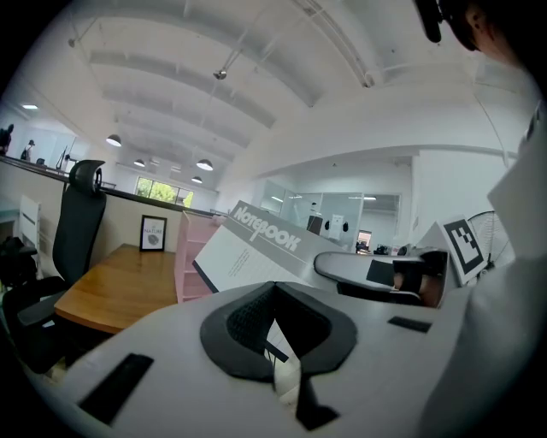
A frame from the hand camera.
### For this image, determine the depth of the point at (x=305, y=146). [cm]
~210 cm

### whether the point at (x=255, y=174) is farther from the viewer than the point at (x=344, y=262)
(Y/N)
Y

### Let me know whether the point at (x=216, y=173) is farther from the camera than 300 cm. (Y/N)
Y

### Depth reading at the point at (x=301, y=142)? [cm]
~219 cm

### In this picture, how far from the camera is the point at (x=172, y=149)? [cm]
~393 cm

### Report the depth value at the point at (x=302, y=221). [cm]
~416 cm

